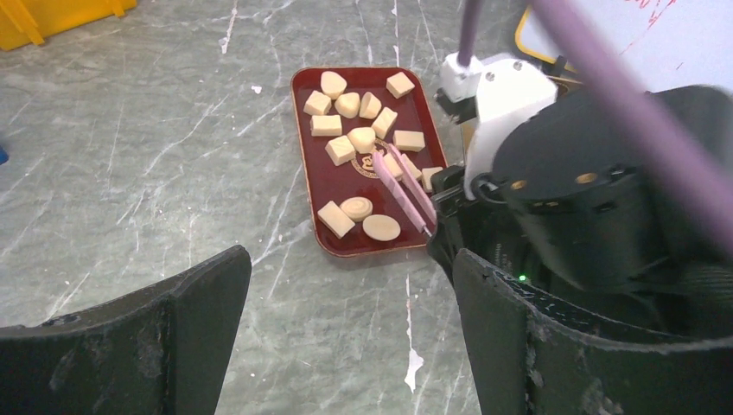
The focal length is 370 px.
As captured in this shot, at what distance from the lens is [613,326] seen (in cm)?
7.5

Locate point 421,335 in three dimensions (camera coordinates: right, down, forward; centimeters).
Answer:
(5.7, 12.8, 37.8)

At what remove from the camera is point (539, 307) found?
87 millimetres

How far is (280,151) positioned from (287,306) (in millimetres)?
172

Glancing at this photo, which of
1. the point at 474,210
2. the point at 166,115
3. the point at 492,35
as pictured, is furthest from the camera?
the point at 492,35

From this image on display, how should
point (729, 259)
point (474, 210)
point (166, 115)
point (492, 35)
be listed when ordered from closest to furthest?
point (729, 259) < point (474, 210) < point (166, 115) < point (492, 35)

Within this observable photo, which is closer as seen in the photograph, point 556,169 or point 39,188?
point 556,169

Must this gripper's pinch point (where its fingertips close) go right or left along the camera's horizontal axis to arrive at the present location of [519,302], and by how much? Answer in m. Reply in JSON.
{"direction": "right", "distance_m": 0.043}

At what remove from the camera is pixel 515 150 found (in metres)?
0.140

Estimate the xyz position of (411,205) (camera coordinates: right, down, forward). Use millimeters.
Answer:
(49, -5, 403)

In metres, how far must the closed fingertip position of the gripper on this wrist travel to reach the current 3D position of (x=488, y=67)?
0.134

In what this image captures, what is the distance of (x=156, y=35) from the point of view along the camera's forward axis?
1.457 ft

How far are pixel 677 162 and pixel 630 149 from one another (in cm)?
1.3

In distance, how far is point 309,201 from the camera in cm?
38.7

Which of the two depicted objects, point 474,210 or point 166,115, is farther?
point 166,115

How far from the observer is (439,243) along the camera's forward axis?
31.1cm

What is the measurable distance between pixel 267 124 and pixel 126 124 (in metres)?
0.146

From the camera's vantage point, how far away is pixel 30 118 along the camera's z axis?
14.71 inches

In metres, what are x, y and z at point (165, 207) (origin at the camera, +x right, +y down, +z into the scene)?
(-0.200, -0.002, 0.370)

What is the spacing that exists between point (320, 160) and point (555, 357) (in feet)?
1.237

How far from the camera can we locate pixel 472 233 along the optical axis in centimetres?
22.7

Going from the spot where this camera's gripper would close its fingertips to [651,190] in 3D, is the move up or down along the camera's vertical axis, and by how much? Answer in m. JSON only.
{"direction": "up", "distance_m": 0.023}

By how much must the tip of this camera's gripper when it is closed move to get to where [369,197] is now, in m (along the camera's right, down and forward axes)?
(0.011, -0.031, 0.273)

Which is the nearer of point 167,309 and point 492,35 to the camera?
point 167,309

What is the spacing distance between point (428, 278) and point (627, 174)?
30.8 centimetres

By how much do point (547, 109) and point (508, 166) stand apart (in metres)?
0.031

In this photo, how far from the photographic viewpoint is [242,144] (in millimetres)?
415
